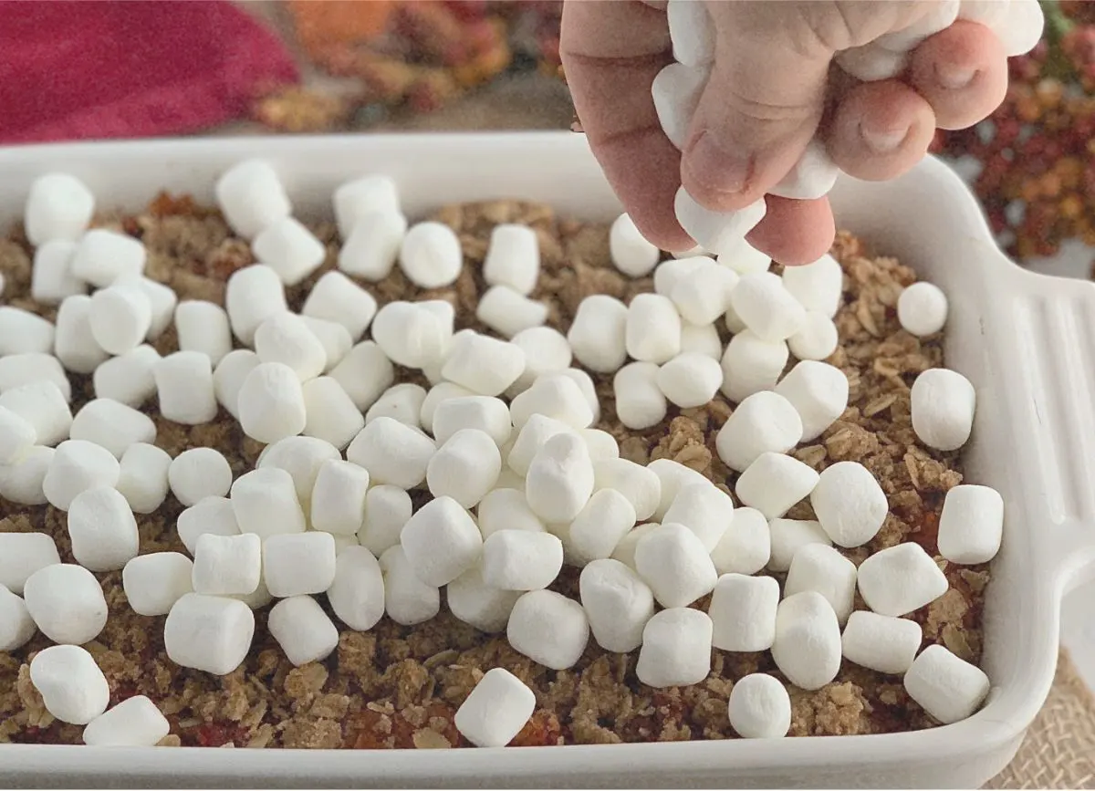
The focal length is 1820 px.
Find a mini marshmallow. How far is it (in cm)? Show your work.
Pixel: (807, 640)
Edge pixels: (803, 592), (811, 689)
Size in pixels = sqrt((811 - 803)^2 + (689 - 592)^2) = 97 px
Physical size ≈ 1.5 cm
Depth = focal length * physical size / size in pixels = 1820 * 1.5 / 97 = 28.1 cm
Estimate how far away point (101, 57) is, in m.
0.378
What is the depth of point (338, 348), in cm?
32.7
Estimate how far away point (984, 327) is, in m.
0.315
